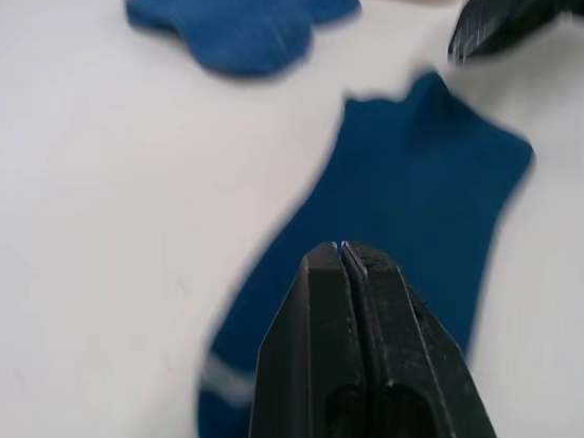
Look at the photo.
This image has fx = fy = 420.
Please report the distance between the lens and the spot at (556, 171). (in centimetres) Approx. 19.5 cm
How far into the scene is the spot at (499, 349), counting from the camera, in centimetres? Approx. 13.6 cm
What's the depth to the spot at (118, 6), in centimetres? Approx. 33.7 cm
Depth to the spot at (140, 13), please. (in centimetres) Approx. 29.8 cm
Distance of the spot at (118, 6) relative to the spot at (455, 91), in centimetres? Approx. 27.3 cm
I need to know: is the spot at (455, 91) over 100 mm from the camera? Yes
